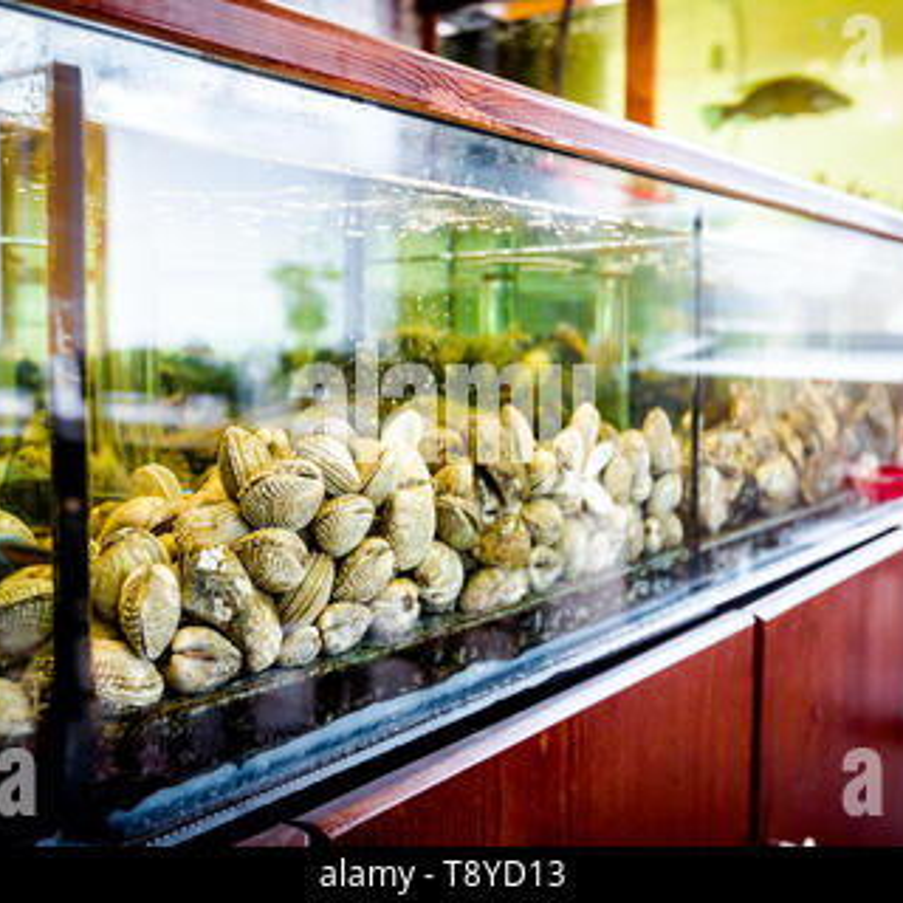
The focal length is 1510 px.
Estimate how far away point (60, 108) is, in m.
0.748
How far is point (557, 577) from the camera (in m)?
1.172
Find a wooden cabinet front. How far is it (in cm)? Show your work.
Location: (585, 760)
Edges: (320, 833), (749, 715)
Apparent span = sqrt((749 - 320)^2 + (833 - 715)^2) = 445 px
Actual span: about 31.6 cm
Distance from the camera = focal length * actual span / apparent span = 1510 * 31.6 / 445 = 107.2 cm
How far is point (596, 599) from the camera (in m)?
1.185
